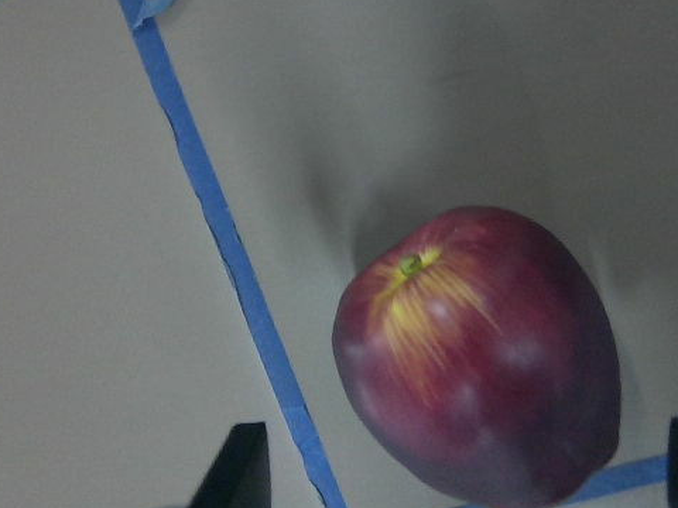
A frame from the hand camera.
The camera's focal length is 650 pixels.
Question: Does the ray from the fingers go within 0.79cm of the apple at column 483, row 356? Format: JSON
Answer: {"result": false}

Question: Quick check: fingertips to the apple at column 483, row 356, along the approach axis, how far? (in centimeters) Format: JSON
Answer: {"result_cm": 0.7}

